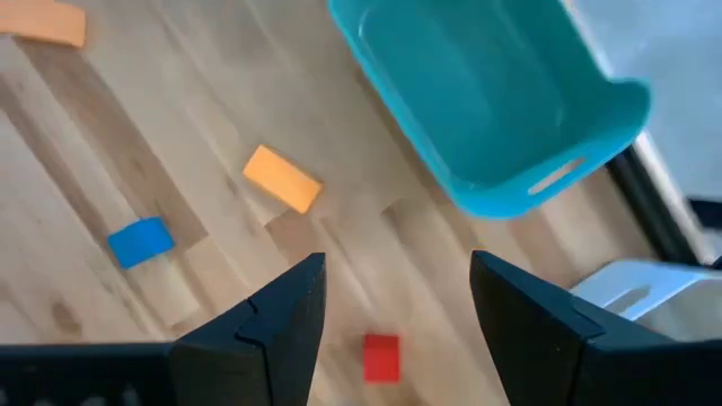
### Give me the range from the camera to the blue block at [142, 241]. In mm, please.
I'd estimate 290 millimetres.

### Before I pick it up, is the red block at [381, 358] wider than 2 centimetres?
yes

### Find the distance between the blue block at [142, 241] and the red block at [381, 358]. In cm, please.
Estimated: 21.5 centimetres.

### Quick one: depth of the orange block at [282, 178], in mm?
It's about 301 millimetres away.

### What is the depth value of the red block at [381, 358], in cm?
I'd say 30.1 centimetres.

